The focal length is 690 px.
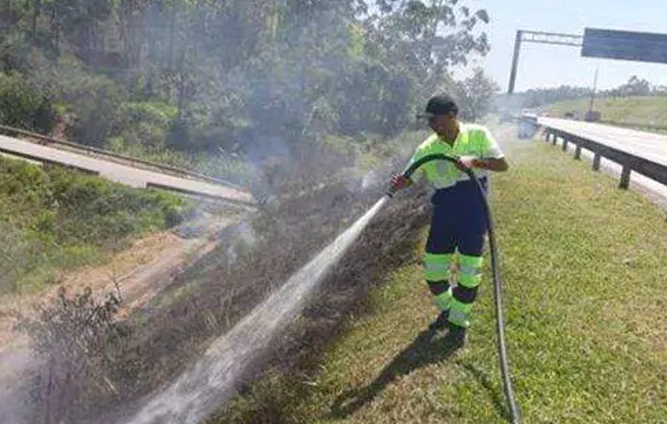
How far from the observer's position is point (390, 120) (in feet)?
142

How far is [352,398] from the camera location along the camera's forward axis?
4.89 meters

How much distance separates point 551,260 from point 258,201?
51.7 feet

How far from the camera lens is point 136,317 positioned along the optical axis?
1262 cm

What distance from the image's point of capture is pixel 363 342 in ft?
18.9

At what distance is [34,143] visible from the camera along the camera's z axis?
95.6 ft

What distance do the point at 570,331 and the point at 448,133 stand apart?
1.83 metres

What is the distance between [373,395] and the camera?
477 centimetres

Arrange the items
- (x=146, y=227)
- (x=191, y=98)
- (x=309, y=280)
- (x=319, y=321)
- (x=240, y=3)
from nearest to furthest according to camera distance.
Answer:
1. (x=319, y=321)
2. (x=309, y=280)
3. (x=146, y=227)
4. (x=191, y=98)
5. (x=240, y=3)

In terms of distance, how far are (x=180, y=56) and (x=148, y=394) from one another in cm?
4329

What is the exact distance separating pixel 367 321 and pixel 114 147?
1183 inches

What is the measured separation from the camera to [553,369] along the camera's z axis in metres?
4.85

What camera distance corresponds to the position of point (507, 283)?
6346mm

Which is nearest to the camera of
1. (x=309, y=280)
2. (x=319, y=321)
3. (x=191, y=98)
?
(x=319, y=321)

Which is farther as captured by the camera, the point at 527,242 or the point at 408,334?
the point at 527,242

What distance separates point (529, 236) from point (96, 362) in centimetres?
509

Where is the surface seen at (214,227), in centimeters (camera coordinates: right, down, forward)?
(-392, 50, 2259)

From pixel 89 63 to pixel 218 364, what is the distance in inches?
1808

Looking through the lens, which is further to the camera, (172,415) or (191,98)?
(191,98)

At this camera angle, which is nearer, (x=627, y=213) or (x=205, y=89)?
(x=627, y=213)

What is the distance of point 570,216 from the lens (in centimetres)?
899

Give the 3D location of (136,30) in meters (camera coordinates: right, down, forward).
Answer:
(-14.92, -13.72, 51.65)

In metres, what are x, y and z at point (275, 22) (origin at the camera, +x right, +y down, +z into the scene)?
(-5.42, -17.58, 63.73)
